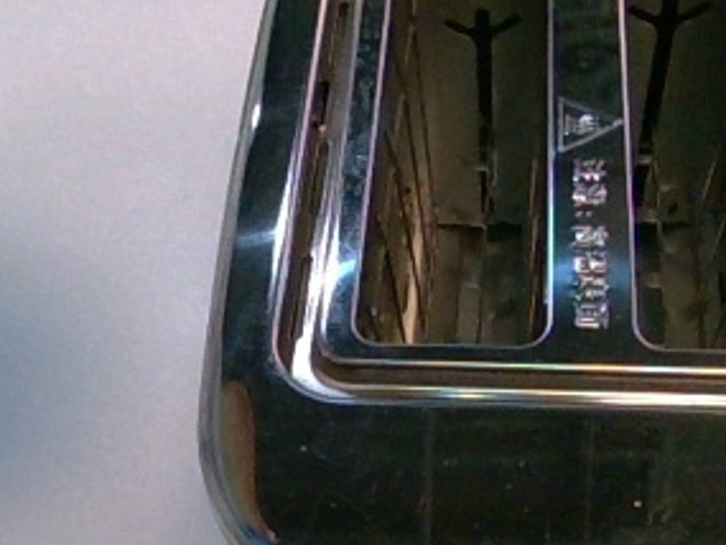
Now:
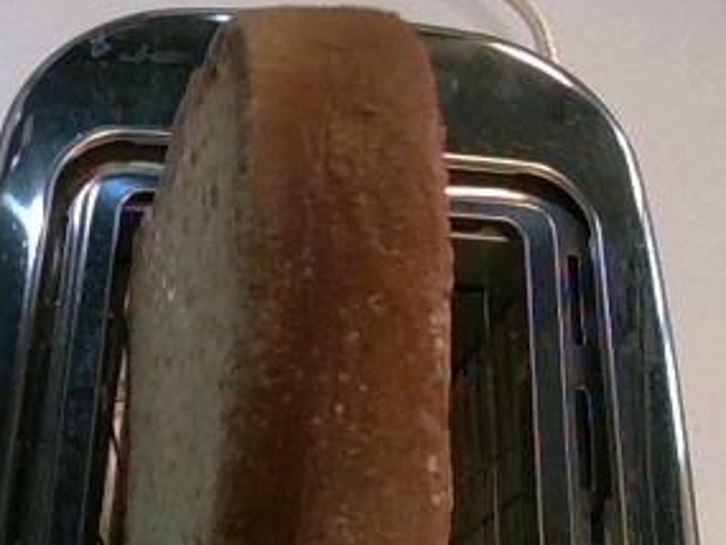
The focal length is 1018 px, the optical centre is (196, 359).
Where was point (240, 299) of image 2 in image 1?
moved
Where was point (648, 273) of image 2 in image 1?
out of view
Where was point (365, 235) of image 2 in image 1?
moved
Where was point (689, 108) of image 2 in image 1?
out of view
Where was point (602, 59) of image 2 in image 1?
out of view
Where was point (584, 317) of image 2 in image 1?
out of view
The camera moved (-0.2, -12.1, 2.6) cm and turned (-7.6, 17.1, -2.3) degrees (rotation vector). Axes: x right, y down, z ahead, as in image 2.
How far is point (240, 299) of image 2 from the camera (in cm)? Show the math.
In image 1: it moved, so can't triangulate
Depth by eye ≈ 7.7 cm
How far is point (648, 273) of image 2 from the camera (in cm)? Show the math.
In image 1: out of view, so can't triangulate
Depth by eye ≈ 22.5 cm
